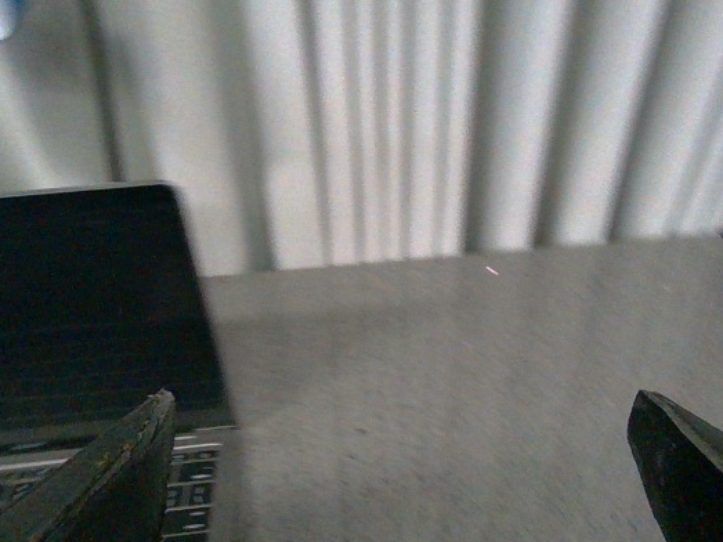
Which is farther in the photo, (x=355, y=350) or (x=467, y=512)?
(x=355, y=350)

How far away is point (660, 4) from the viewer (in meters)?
0.493

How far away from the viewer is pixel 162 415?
9.0cm

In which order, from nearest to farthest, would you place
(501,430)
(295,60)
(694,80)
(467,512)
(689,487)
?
(689,487)
(467,512)
(501,430)
(295,60)
(694,80)

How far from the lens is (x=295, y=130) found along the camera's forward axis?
523mm

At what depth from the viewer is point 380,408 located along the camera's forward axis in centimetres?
43.3

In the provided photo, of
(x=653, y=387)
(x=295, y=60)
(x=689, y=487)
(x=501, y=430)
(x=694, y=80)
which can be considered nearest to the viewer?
(x=689, y=487)

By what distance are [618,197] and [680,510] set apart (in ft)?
1.992

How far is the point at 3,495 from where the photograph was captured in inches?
14.46

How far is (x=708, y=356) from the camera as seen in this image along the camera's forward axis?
1.559 feet

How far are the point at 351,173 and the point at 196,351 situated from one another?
0.270m

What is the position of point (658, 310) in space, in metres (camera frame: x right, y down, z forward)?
(0.287, 0.038, 0.533)

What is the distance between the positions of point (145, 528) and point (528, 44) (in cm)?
53.6

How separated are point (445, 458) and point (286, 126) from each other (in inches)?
12.88

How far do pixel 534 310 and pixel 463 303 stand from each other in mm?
68

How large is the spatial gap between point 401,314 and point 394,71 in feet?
0.745

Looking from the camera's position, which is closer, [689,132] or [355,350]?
[355,350]

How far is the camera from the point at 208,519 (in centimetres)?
34.6

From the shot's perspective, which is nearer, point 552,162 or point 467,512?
point 467,512

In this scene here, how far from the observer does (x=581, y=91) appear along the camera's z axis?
22.27 inches

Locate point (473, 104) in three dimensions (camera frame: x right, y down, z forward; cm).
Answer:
(10.8, -16.2, 53.9)

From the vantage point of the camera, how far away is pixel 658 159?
0.599 meters

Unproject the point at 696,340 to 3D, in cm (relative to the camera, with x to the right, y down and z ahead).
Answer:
(29.9, 6.3, 49.3)
